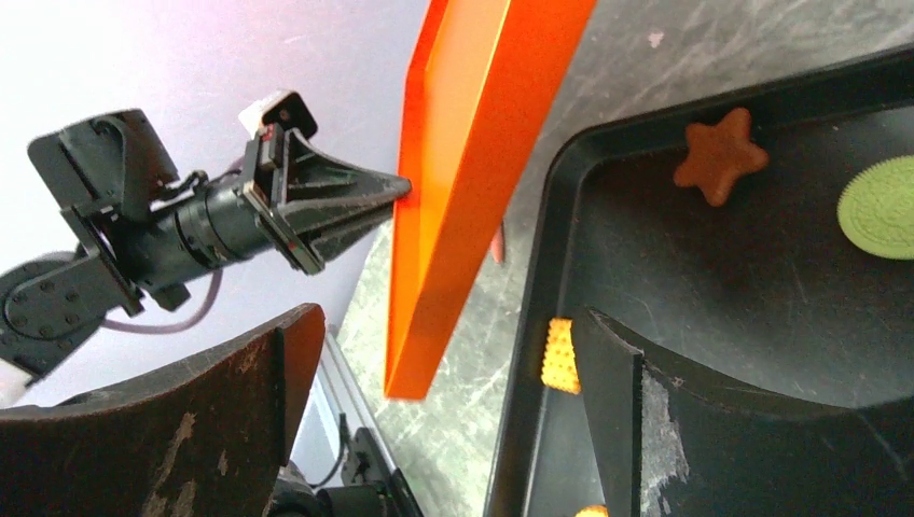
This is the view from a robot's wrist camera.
To separate the green round cookie from the brown star by inserting the gripper between them, on which side of the brown star does it enter in the image, right or left?
right
Suppose a light puff of air blows the green round cookie slightly toward the camera's right. Do the green round cookie and the brown star end up further apart or closer together?
further apart
